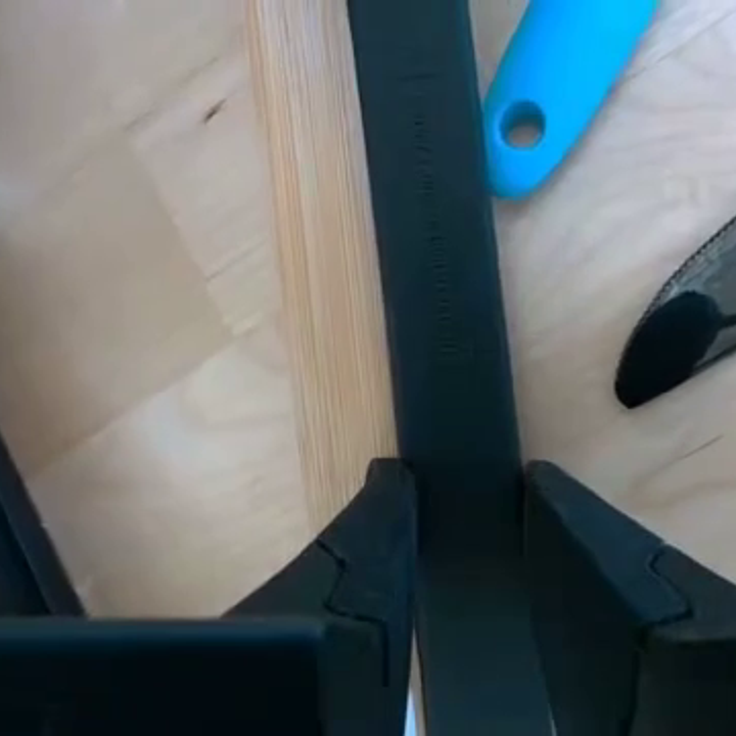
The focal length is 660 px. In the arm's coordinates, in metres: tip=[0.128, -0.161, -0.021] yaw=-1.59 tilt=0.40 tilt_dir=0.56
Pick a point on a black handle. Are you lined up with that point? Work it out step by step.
Black handle: at (430, 244)
Where the gripper would land: (466, 489)
Gap right in the picture ≈ -0.004 m
Gap up in the picture ≈ 0.038 m
Picture right, in the arm's axes = (cos(yaw), sin(yaw)) = (cos(-1.59), sin(-1.59)) = (-0.019, -1.000)
Picture up, in the arm's axes = (-sin(yaw), cos(yaw)) = (1.000, -0.019)
Move = gap right × picture right + gap up × picture up = -0.004 × (-0.019, -1.000) + 0.038 × (1.000, -0.019) = (0.038, 0.003) m
Target = tip + move = (0.128, -0.161) + (0.038, 0.003) = (0.166, -0.158) m
Distance to move = √(0.038² + 0.003²) = 0.038 m
Lined up (within 0.02 m)? 0.038 ≥ 0.02, so no
